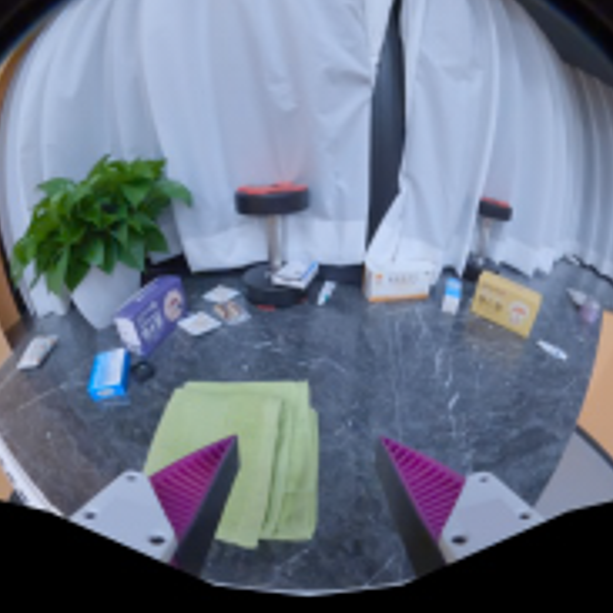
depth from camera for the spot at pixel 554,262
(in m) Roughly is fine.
It's about 1.03 m away.
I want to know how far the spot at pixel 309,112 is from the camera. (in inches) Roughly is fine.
The camera is 19 in from the spot at pixel 309,112.
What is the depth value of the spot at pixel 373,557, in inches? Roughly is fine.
The depth is 9 in.
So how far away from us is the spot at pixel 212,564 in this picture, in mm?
The spot at pixel 212,564 sits about 206 mm away.
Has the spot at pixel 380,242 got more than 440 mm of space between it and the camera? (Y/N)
Y
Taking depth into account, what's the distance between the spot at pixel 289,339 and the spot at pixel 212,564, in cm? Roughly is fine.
Straight line: 42 cm.
